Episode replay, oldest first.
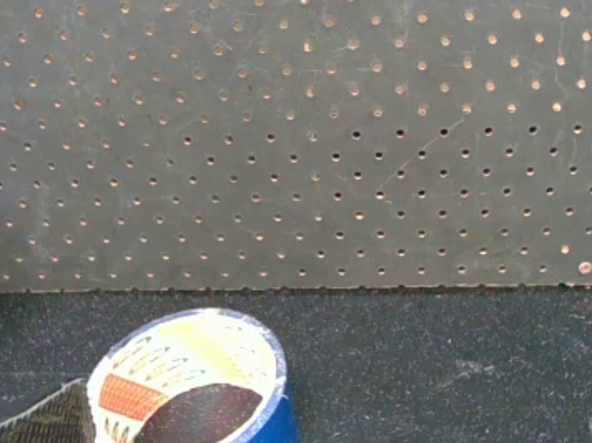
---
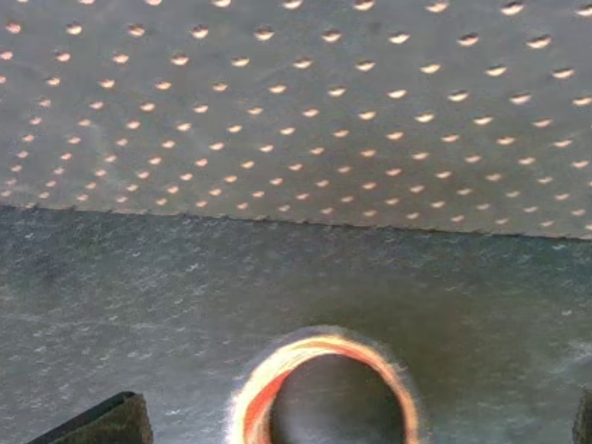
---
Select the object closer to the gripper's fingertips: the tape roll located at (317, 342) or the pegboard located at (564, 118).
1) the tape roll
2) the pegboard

1

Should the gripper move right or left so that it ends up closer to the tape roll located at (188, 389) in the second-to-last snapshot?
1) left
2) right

1

